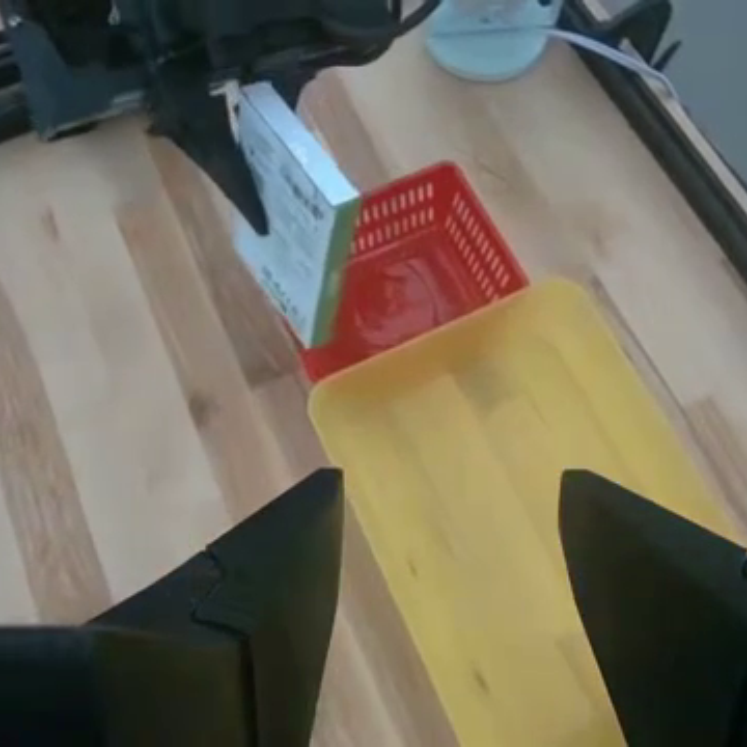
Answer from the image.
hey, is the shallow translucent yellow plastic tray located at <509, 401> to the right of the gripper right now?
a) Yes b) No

a) Yes

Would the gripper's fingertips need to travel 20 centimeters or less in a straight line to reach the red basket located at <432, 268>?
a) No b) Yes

a) No

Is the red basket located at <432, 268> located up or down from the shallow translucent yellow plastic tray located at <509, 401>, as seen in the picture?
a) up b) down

a) up

